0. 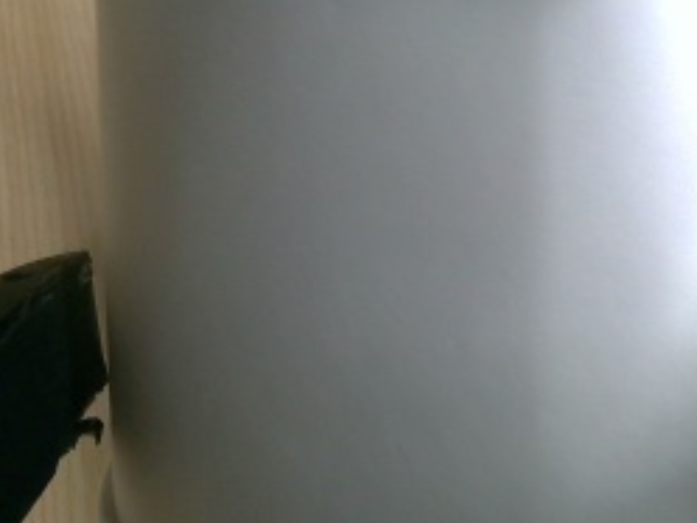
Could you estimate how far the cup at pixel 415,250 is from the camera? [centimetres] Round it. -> The depth is 6 cm.
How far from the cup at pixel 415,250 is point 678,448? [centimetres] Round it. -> Roughly 4 cm in a straight line.
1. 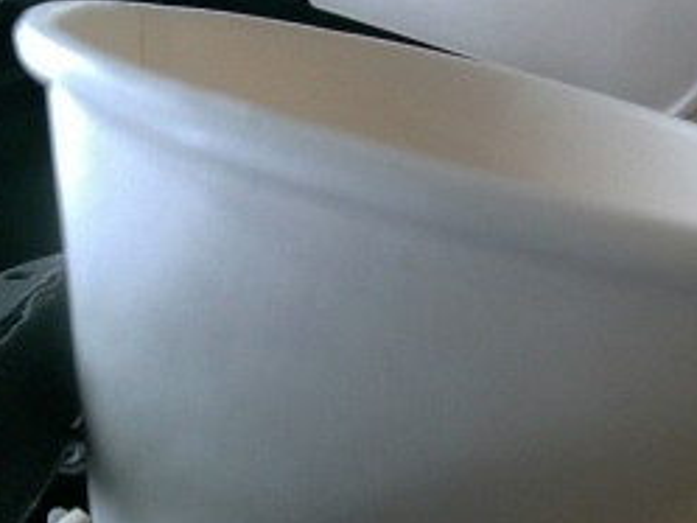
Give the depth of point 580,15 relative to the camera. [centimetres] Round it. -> 13 cm from the camera.
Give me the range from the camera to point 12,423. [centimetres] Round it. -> 7 cm or so.
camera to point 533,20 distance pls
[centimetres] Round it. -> It's about 14 cm away.
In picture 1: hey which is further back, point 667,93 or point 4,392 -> Point 667,93 sits farther back.
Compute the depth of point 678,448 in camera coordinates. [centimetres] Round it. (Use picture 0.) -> I'd say 6 cm.
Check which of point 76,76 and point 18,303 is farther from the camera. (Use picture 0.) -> point 76,76
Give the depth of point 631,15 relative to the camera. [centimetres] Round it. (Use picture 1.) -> That's 13 cm.
